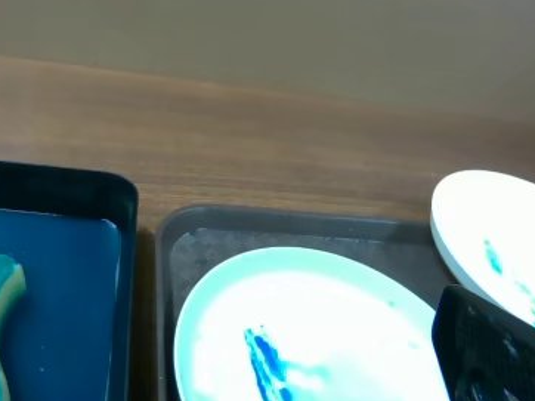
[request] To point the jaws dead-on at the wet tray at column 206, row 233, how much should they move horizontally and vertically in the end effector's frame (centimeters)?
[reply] You'd move 0.8 cm right and 15.2 cm down.
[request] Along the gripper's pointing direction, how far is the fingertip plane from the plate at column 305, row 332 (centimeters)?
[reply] 14.8 cm forward.
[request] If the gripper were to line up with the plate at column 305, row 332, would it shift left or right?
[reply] Right, judging by the image.
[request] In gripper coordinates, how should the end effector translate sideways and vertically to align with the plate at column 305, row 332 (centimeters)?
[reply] The gripper should go 6.9 cm right and 16.8 cm down.
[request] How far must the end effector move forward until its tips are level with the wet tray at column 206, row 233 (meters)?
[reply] About 0.231 m along the axis.
